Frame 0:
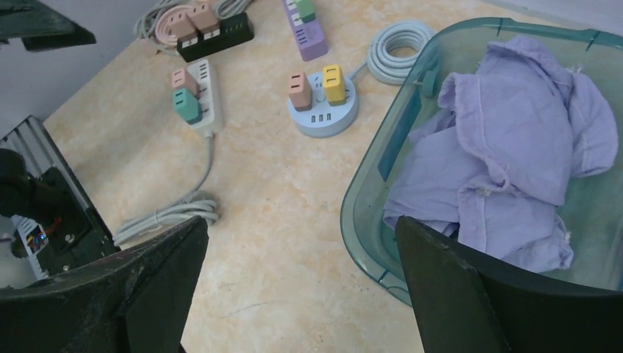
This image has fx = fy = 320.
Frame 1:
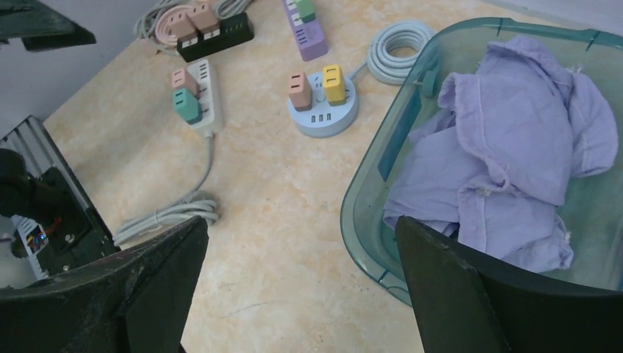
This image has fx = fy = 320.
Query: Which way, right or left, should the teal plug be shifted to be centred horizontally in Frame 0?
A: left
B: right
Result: B
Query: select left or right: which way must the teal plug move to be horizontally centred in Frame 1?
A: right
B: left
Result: A
